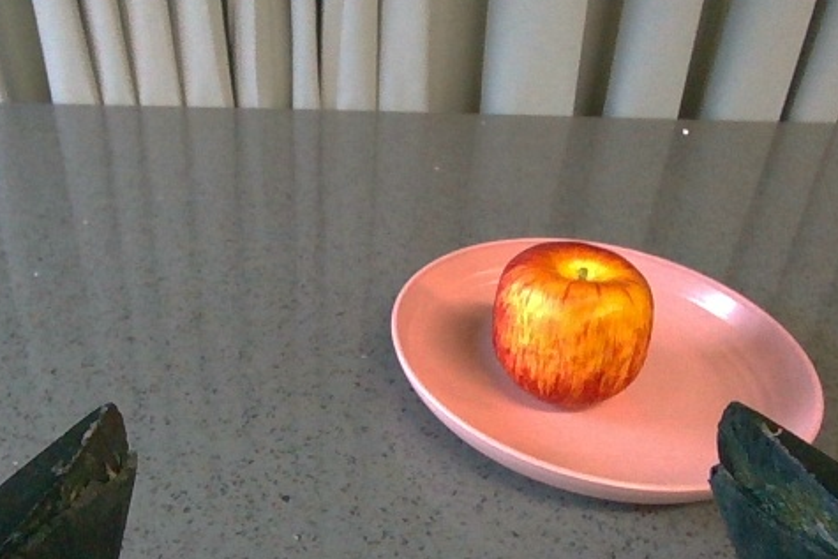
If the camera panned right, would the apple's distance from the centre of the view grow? no
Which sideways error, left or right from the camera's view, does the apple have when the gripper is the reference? right
